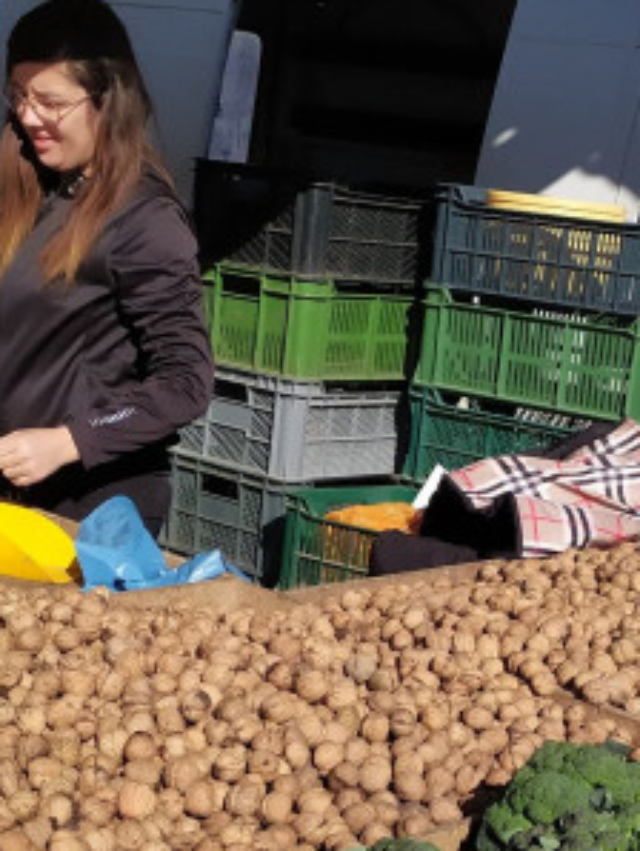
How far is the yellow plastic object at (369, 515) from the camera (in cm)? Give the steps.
Opposite edges: (325, 520), (413, 516)
True span ≈ 30.0 cm
Span in pixels = √((413 − 325)² + (520 − 516)²) = 88 px
Focal length ≈ 1610 px
Depth = focal length × true span / span in pixels = 1610 × 30.0 / 88 = 548.9 cm
